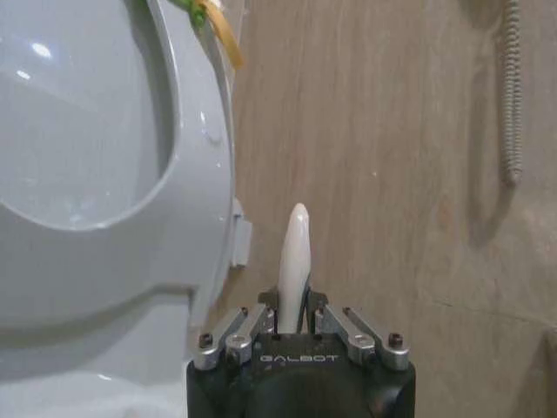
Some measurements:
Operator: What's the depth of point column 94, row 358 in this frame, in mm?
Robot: approximately 279 millimeters
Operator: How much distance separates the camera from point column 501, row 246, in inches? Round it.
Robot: approximately 18 inches
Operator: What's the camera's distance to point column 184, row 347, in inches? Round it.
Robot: approximately 14 inches
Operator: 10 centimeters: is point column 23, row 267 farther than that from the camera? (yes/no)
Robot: yes
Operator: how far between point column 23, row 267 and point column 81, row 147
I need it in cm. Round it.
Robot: approximately 12 centimeters
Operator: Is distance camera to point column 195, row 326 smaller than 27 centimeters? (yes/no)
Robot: no
